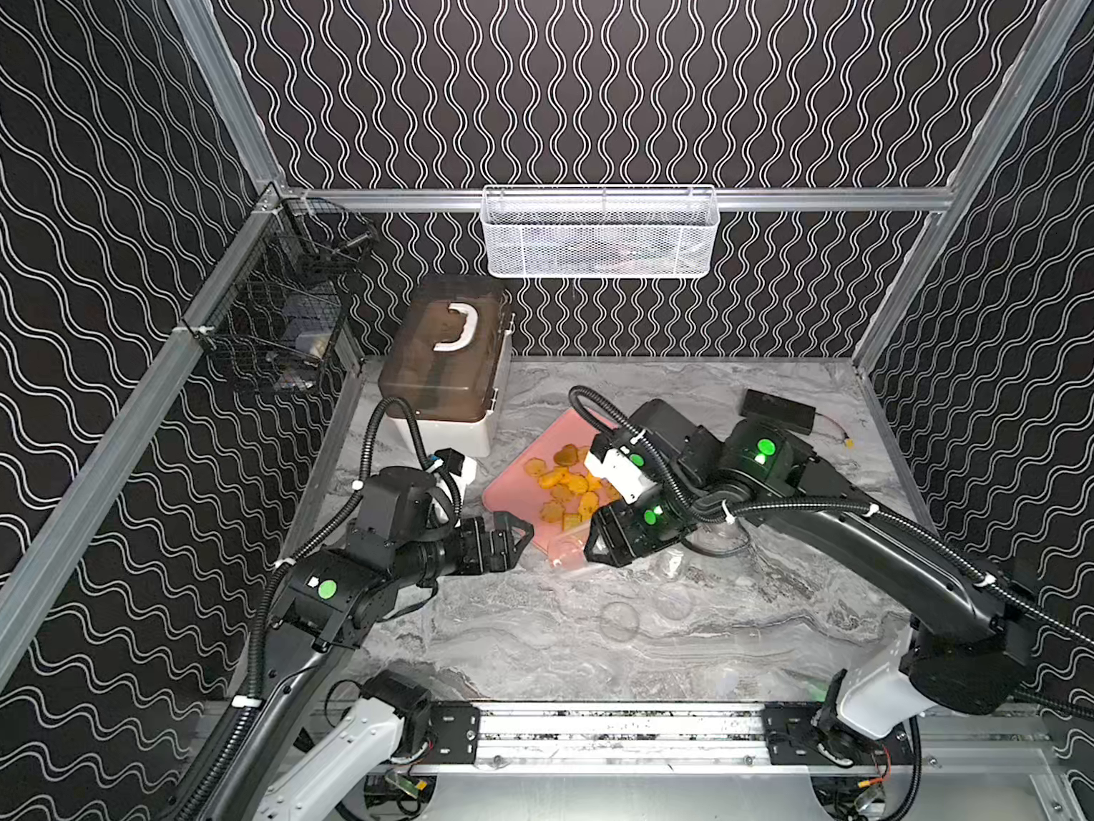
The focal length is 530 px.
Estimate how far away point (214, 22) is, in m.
0.753
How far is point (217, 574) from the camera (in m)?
0.807
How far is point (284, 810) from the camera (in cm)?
49.3
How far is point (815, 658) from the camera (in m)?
0.831
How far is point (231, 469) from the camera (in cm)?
84.8
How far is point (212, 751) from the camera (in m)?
0.407
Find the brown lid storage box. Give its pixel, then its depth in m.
(445, 360), 1.087 m
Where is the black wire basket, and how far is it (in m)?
(273, 309), 0.956 m
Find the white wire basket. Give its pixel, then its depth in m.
(577, 225), 0.608 m
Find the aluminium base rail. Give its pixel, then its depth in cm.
(452, 734), 75.7 cm
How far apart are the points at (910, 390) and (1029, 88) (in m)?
0.522
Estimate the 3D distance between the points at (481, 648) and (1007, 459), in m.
0.873
